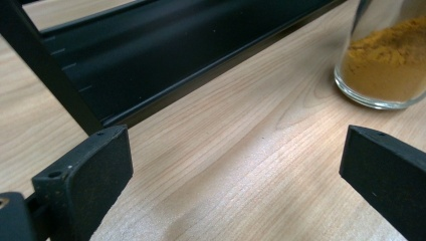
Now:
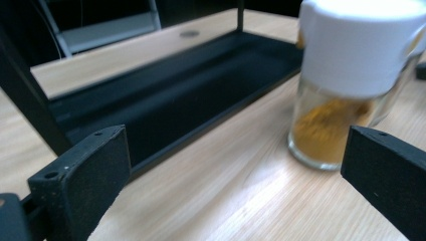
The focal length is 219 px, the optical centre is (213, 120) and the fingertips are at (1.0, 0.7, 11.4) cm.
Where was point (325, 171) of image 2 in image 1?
[383, 111]
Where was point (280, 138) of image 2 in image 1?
[321, 74]
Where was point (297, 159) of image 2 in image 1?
[347, 97]
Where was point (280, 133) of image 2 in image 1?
[320, 69]
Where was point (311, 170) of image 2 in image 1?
[365, 110]
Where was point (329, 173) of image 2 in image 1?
[388, 113]
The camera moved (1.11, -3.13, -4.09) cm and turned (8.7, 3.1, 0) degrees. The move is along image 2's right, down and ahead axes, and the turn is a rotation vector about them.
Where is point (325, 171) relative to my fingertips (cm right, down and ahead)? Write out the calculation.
Match in image 1: (383, 111)
Lens distortion: small
Without the rotation = (383, 111) rotated by (-8.7, -3.1, 0) degrees = (366, 144)
Parallax in x = 366 - 325 = 41 px
Pixels from centre = 366 - 213 = 153 px
Depth = (focal length · move right - pixels from centre · move ahead) / parallax = (219 · 1.11 - 153 · (-4.09)) / 41 = (243.09 - (-625.77)) / 41 = 868.86 / 41 = 21.2 cm
Right of the camera = (x - centre x) · depth / focal length = (325 - 213) · 21.2 / 219 = 10.8 cm
Down from the camera = (y - centre y) · depth / focal length = (171 - 120) · 21.2 / 219 = 4.9 cm
Offset = (right, down, depth) - fingertips = (10.8, 4.9, 21.2) - (1.0, 0.7, 11.4) = (9.8, 4.2, 9.8) cm
Between the fingers? no
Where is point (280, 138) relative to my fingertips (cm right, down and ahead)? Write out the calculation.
Match in image 1: (321, 74)
Lens distortion: small
Without the rotation = (321, 74) rotated by (-8.7, -3.1, 0) degrees = (305, 109)
Parallax in y = 109 - 138 = -29 px
Pixels from centre = 109 - 120 = -11 px
Depth = (focal length · move down - pixels from centre · move ahead) / parallax = (219 · (-3.13) - (-11) · (-4.09)) / (-29) = (-685.47 - 44.99) / (-29) = -730.46 / (-29) = 25.2 cm
Right of the camera = (x - centre x) · depth / focal length = (280 - 213) · 25.2 / 219 = 7.7 cm
Down from the camera = (y - centre y) · depth / focal length = (138 - 120) · 25.2 / 219 = 2.1 cm
Offset = (right, down, depth) - fingertips = (7.7, 2.1, 25.2) - (1.0, 0.7, 11.4) = (6.7, 1.4, 13.8) cm
Between the fingers? no
